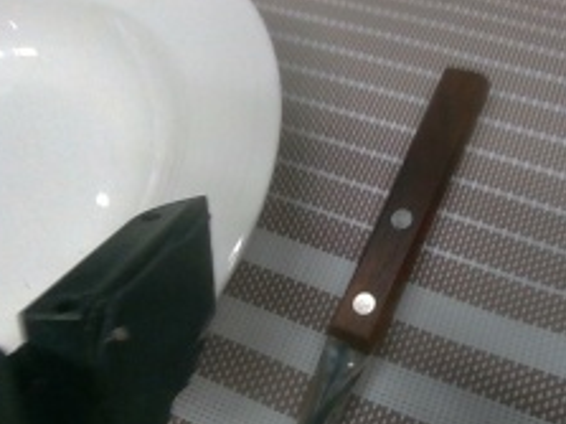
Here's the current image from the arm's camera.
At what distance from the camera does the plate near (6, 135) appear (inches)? Around 8.0 in.
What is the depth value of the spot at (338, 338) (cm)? I'd estimate 14.5 cm.
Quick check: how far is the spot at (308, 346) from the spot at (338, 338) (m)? Roughly 0.010 m.
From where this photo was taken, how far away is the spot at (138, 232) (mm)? It's roughly 83 mm from the lens.
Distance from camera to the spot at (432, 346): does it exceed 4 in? yes
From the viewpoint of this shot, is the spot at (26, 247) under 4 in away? no
